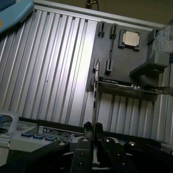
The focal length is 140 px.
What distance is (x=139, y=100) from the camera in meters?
0.42

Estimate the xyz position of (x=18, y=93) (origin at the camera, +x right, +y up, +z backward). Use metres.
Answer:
(-0.189, -0.019, -0.385)

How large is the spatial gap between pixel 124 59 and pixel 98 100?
0.14 meters

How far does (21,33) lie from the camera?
41.4 centimetres

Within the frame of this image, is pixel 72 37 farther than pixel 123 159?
Yes

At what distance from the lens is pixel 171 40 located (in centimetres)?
32.5

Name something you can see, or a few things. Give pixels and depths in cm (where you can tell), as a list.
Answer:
- ram (95, 93)
- grey holder (125, 61): 42.1 cm

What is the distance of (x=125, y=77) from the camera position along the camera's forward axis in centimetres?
41.3

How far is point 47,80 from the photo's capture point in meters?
0.40

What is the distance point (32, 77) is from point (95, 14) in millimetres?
272

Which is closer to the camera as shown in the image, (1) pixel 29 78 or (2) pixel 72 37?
(1) pixel 29 78

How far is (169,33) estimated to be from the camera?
1.111 ft

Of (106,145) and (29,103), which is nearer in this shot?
(106,145)

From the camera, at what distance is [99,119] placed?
1.302 feet

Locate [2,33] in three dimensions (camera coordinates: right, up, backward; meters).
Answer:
(-0.250, 0.156, -0.409)

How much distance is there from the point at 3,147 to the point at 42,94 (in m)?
0.19

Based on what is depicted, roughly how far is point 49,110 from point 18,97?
9.2 cm

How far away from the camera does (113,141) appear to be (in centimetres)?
11.1
